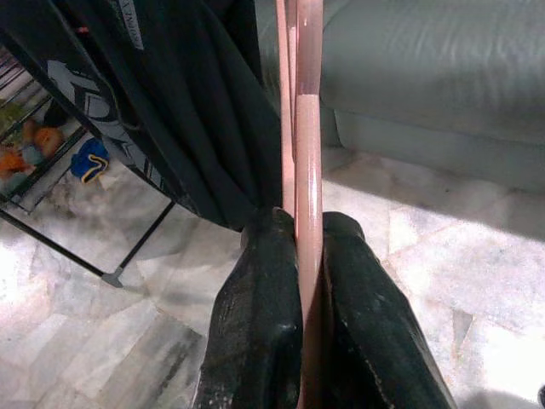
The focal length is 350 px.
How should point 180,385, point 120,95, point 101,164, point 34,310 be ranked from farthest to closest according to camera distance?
point 101,164, point 34,310, point 180,385, point 120,95

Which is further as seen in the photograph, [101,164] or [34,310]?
[101,164]

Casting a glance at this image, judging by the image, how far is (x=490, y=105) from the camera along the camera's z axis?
0.64 meters

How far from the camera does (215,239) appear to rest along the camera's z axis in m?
1.04

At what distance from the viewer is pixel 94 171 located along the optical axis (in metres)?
1.39

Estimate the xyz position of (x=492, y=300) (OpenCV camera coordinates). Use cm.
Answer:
(48.5, 21.3, 76.4)

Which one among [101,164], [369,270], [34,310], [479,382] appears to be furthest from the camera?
[101,164]

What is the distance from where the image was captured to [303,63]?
0.08m

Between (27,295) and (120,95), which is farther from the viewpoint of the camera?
(27,295)

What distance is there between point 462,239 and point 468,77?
40.9 cm

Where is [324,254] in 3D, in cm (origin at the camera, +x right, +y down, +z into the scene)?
(1.1, 1.1, 7.3)

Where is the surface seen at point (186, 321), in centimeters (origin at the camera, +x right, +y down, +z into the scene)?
(-23.3, 31.1, 91.8)

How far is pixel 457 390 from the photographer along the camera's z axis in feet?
2.24

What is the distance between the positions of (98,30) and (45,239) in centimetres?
68.1

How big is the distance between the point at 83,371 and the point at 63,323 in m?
0.18

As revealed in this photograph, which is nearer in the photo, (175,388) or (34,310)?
(175,388)

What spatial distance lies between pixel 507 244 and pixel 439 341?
0.30m

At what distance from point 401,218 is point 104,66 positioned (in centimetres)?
75.9

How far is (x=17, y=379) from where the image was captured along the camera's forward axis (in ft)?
3.19

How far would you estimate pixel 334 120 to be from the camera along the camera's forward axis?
91.6 centimetres

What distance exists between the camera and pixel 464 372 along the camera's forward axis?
696 millimetres

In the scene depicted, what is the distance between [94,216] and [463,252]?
119.3 centimetres

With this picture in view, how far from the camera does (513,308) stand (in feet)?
2.45
